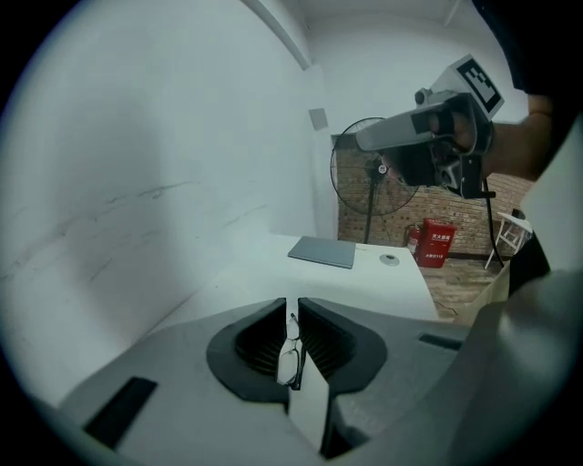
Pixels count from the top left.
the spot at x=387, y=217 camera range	150 centimeters
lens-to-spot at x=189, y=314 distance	25 centimeters
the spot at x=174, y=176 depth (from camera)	26 centimeters
